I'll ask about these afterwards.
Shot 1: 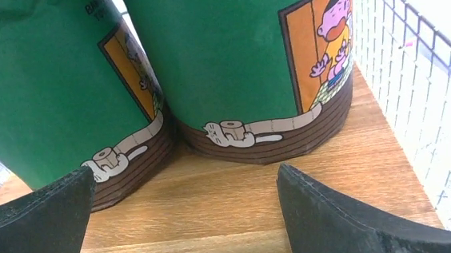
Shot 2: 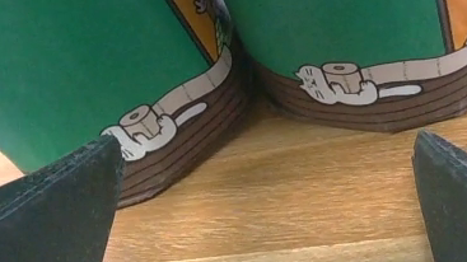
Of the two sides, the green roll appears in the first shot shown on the left.
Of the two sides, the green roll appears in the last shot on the left.
